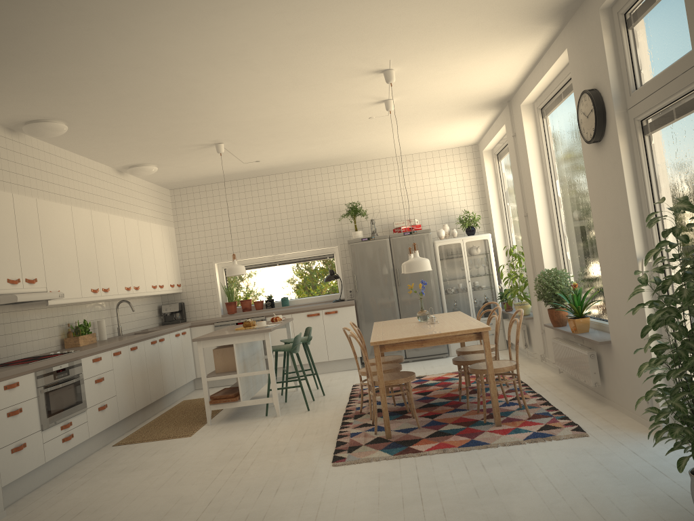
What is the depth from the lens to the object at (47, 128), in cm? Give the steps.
Opposite edges: (22, 129), (67, 129)
Physical size parallel to the image plane ≈ 39.1 cm
Size in pixels = 67 - 22 = 45 px
Focal length ≈ 600 px
Distance from the camera = focal length · physical size / size in pixels = 600 · 39.1 / 45 = 521.3 cm
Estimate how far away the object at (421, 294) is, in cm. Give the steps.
Opposite edges: (421, 279), (426, 320)
Physical size parallel to the image plane ≈ 38.2 cm
Size in pixels = √((426 - 421)² + (320 - 279)²) = 41 px
Distance from the camera = focal length · physical size / size in pixels = 600 · 38.2 / 41 = 559.0 cm
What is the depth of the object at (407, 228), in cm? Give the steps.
Opposite edges: (393, 230), (421, 227)
Physical size parallel to the image plane ≈ 40.6 cm
Size in pixels = √((421 - 393)² + (230 - 227)²) = 28 px
Distance from the camera = focal length · physical size / size in pixels = 600 · 40.6 / 28 = 870.0 cm
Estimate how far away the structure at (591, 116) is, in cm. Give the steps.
Opposite edges: (590, 89), (593, 143)
Physical size parallel to the image plane ≈ 37.4 cm
Size in pixels = √((593 - 590)² + (143 - 89)²) = 54 px
Distance from the camera = focal length · physical size / size in pixels = 600 · 37.4 / 54 = 415.6 cm
